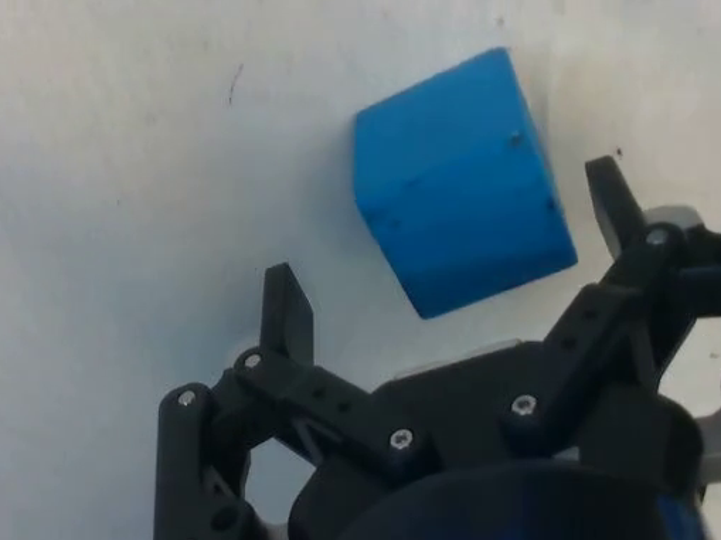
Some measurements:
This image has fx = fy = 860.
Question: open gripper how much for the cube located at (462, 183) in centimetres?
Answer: 5.0 cm

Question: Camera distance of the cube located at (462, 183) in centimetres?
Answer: 23.0 cm

